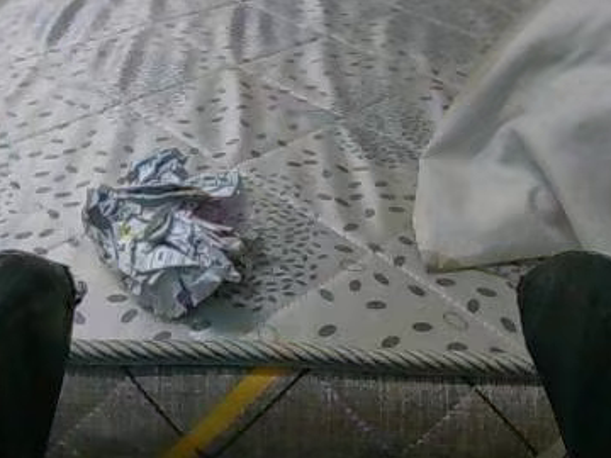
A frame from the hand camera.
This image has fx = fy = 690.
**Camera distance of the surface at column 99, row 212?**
Approximately 30.7 centimeters.

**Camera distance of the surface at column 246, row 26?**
Approximately 55.6 centimeters.

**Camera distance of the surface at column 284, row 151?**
Approximately 40.5 centimeters.

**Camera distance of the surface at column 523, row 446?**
Approximately 28.9 centimeters.

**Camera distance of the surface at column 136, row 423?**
Approximately 27.6 centimeters.

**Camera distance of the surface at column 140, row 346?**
Approximately 27.3 centimeters.

